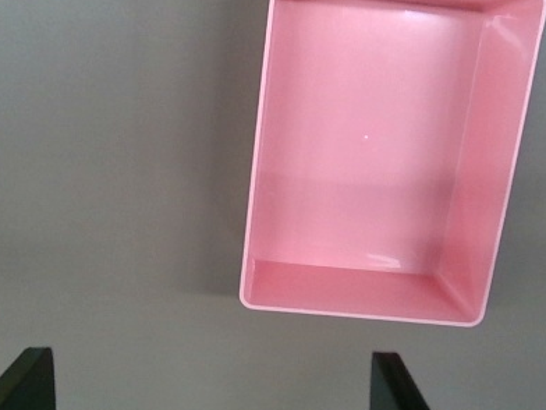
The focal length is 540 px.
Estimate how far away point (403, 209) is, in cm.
60.2
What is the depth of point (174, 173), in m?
0.59
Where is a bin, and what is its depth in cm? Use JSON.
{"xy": [389, 289], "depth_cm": 57.8}
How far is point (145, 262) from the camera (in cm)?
61.2
